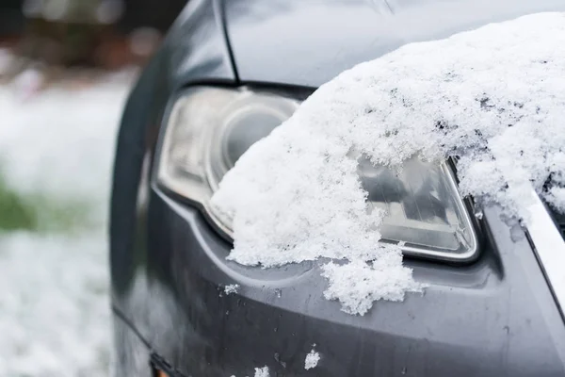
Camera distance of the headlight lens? approx. 1.55 metres
